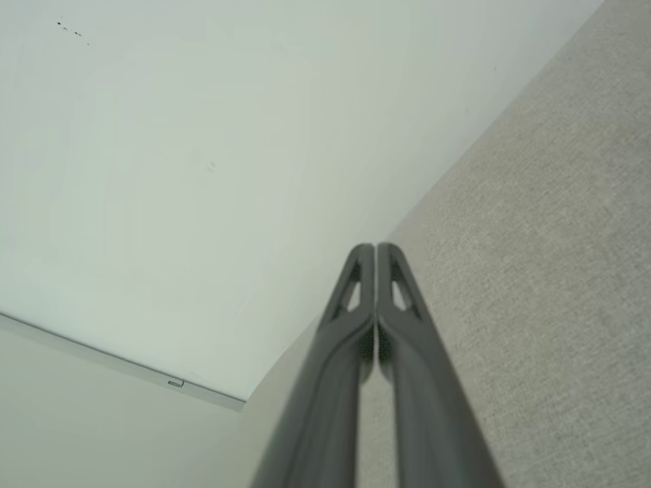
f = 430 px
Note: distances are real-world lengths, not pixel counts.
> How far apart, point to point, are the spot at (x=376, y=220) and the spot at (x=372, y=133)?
161 millimetres
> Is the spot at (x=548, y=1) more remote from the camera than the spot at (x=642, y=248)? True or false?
true
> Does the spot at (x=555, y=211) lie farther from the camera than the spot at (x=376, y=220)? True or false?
false
